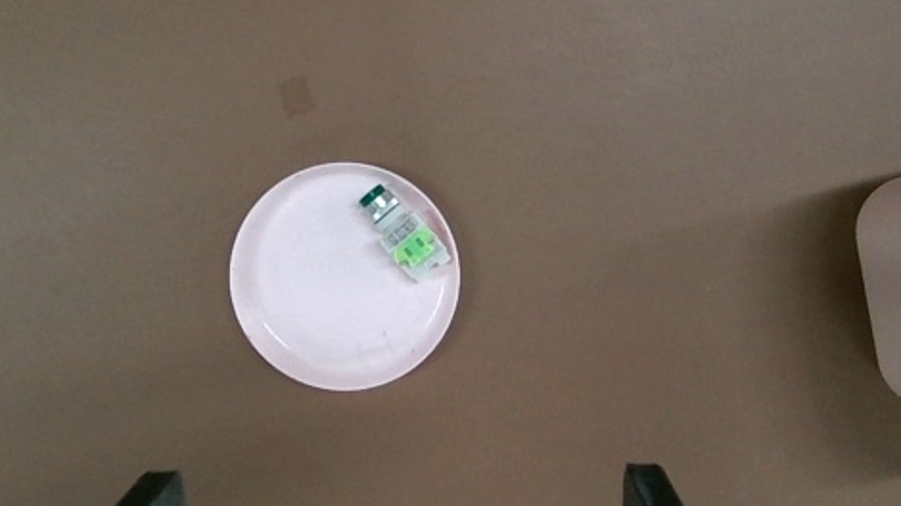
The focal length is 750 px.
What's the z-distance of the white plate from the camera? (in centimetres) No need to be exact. From the viewpoint of this photo, the white plate is 61 centimeters away.
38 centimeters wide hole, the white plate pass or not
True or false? true
